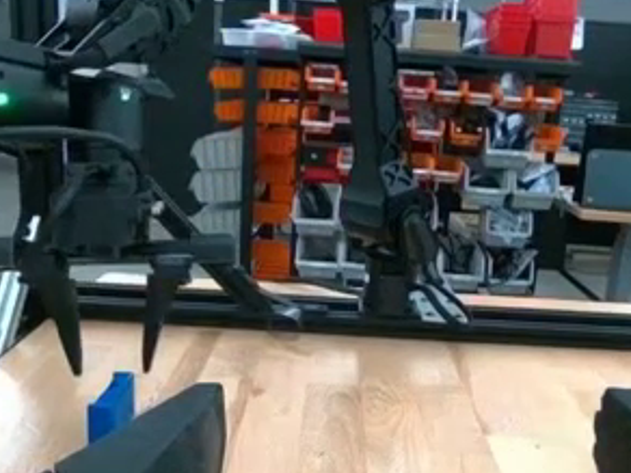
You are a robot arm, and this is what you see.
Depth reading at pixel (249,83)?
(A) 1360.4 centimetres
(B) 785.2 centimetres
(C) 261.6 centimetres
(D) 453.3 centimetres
(C)
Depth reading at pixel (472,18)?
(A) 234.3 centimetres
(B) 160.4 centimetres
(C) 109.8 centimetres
(A)
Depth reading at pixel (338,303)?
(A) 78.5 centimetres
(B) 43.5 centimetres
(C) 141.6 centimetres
(A)
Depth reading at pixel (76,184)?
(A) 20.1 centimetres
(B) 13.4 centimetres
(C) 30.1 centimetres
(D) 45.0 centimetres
(D)
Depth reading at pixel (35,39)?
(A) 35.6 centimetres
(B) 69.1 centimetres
(B)
